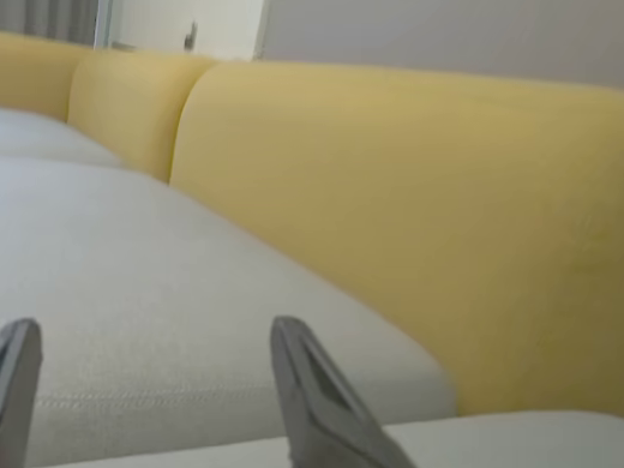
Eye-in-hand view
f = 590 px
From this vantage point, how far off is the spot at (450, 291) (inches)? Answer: approximately 32.4 in
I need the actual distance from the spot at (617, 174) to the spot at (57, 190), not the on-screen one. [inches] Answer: approximately 33.6 in
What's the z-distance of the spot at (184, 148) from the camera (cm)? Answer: approximately 152.6 cm
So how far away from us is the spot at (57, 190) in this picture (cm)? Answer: approximately 105.2 cm
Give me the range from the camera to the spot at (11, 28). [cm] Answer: approximately 301.8 cm
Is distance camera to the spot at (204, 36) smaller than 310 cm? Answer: yes
